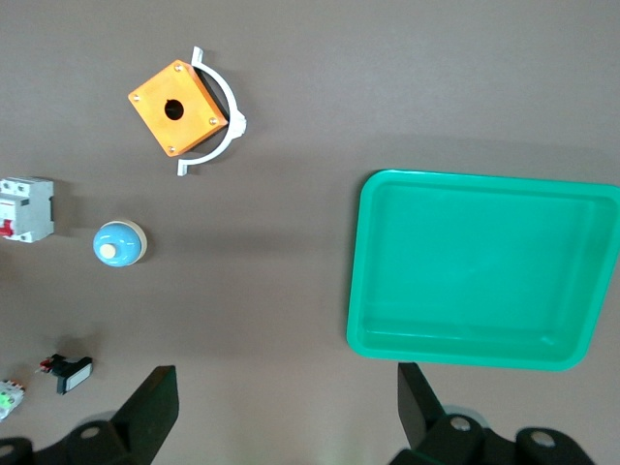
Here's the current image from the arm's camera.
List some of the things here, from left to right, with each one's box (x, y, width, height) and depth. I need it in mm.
1. white circuit breaker: [0, 177, 54, 66], 457 mm
2. blue round button: [93, 222, 53, 45], 482 mm
3. orange square box: [128, 60, 100, 97], 413 mm
4. white curved plastic bracket: [177, 46, 70, 130], 456 mm
5. green plastic tray: [347, 170, 273, 200], 515 mm

